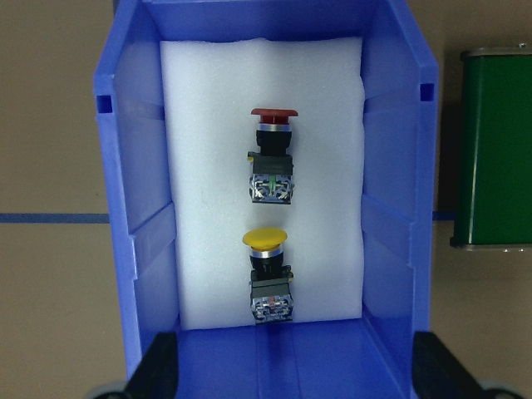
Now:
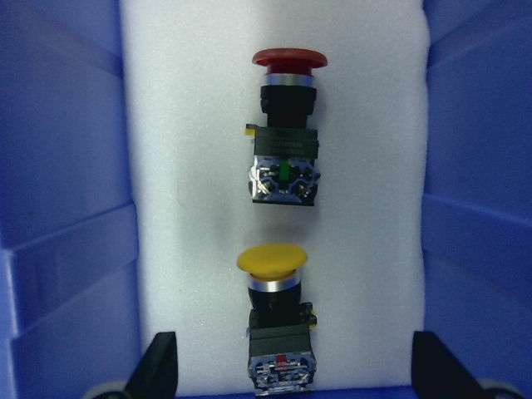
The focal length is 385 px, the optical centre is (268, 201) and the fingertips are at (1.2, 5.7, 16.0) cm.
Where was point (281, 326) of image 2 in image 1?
[271, 279]
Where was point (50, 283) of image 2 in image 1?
[146, 253]
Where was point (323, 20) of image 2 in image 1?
[296, 82]
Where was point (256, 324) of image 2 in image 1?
[255, 278]
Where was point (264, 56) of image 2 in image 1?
[258, 112]
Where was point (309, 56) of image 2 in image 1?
[286, 114]
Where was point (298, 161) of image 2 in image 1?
[280, 177]
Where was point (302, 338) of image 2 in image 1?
[284, 286]
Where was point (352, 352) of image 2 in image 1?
[317, 296]
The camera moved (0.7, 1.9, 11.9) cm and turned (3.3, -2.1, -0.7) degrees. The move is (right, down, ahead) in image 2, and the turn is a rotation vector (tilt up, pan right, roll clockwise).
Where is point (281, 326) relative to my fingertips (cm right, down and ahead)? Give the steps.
Same point in image 1: (271, 279)
Lens distortion: small
Without the rotation = (271, 279) rotated by (-3.3, 2.1, 0.7) degrees = (284, 303)
Shift in y = 303 - 326 = -23 px
Pixels from centre = 303 - 201 = 102 px
Depth = (focal length × move down - pixels from centre × move ahead) / shift = (385 × 1.9 - 102 × 11.9) / (-23) = (731.5 - 1213.8) / (-23) = -482.3 / (-23) = 21.0 cm
Right of the camera = (x - centre x) × depth / focal length = (281 - 268) × 21.0 / 385 = 0.7 cm
Down from the camera = (y - centre y) × depth / focal length = (326 - 201) × 21.0 / 385 = 6.8 cm
From the fingertips = (right, down, depth) - fingertips = (0.7, 6.8, 21.0) - (1.2, 5.7, 16.0) = (-0.5, 1.1, 5.0) cm
Between the fingers? no
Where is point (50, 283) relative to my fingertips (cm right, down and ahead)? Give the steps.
Same point in image 1: (146, 253)
Lens distortion: small
Without the rotation = (146, 253) rotated by (-3.3, 2.1, 0.7) degrees = (160, 274)
Shift in x = 160 - 50 = 110 px
Pixels from centre = 160 - 268 = -108 px
Depth = (focal length × move right - pixels from centre × move ahead) / shift = (385 × 0.7 - (-108) × 11.9) / 110 = (269.5 - (-1285.2)) / 110 = 1554.7 / 110 = 14.1 cm
Right of the camera = (x - centre x) × depth / focal length = (50 - 268) × 14.1 / 385 = -8.0 cm
Down from the camera = (y - centre y) × depth / focal length = (283 - 201) × 14.1 / 385 = 3.0 cm
From the fingertips = (right, down, depth) - fingertips = (-8.0, 3.0, 14.1) - (1.2, 5.7, 16.0) = (-9.2, -2.7, -1.9) cm
Between the fingers? no
